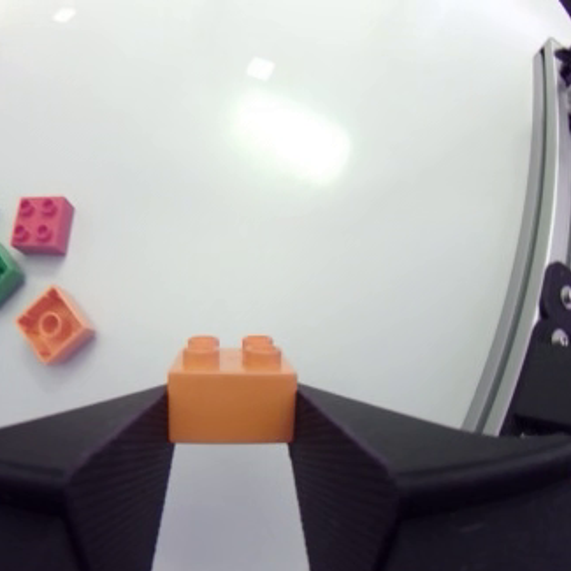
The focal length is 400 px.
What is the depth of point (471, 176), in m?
0.24
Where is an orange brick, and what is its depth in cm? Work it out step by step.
Location: (234, 385)
Edges: (167, 389), (296, 389)
Size in the image = 296 - 167 = 129 px
True size ≈ 3.2 cm
Distance from the camera = focal length · true size / size in the image = 400 · 3.2 / 129 = 9.9 cm
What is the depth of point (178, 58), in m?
0.26
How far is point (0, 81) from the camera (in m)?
0.26
